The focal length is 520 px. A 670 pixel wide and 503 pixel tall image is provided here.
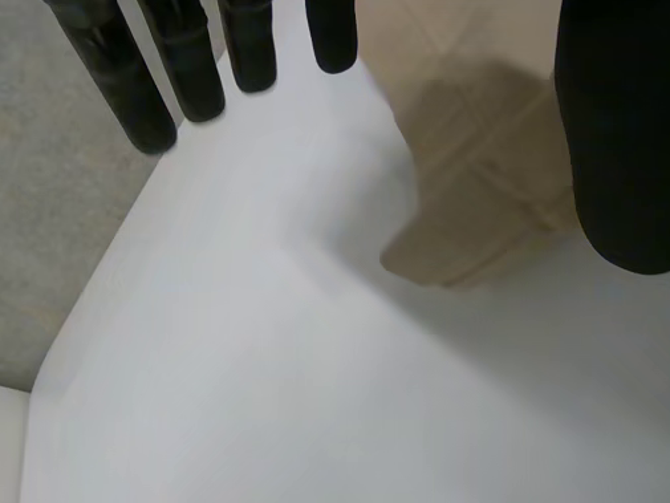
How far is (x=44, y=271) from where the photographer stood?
0.573m

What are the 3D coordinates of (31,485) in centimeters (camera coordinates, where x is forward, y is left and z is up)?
(46.3, 26.7, -20.5)

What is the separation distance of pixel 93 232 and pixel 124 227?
0.127 ft

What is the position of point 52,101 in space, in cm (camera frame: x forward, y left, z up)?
(51.6, 28.4, 15.1)

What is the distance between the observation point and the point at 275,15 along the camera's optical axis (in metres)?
0.507

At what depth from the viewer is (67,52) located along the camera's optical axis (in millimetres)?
506

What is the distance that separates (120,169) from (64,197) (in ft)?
0.210

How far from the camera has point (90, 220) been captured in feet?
1.884

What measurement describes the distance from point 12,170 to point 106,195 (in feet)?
0.302

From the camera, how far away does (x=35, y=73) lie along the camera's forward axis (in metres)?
0.501

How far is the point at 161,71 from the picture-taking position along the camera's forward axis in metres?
0.550

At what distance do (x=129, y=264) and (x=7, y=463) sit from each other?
0.216 metres

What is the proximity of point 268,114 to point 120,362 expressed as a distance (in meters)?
0.234

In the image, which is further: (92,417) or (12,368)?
(12,368)

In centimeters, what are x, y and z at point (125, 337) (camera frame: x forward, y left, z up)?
(43.9, 17.6, -7.2)

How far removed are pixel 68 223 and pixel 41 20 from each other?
0.206m

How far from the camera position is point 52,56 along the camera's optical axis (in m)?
0.502

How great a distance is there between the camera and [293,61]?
17.00 inches

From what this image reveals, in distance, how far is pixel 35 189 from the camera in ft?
1.767
